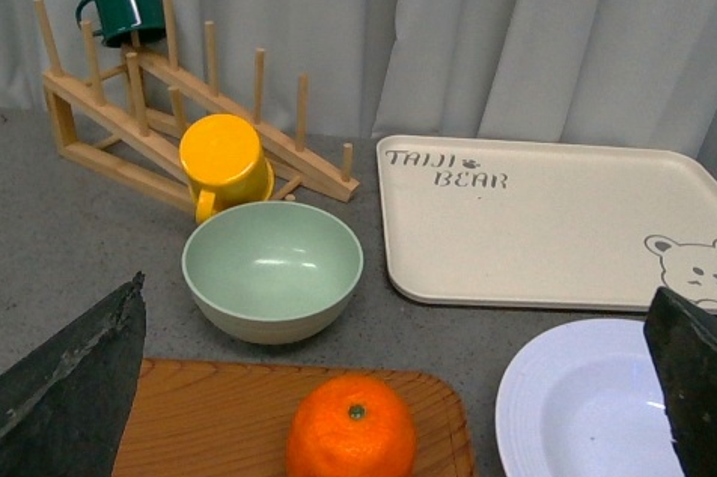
The fingertips would come level with the orange after a forward move of 12.2 cm.
Relative to where the gripper currently aims, the orange lies 0.2 cm to the left and 19.9 cm down.
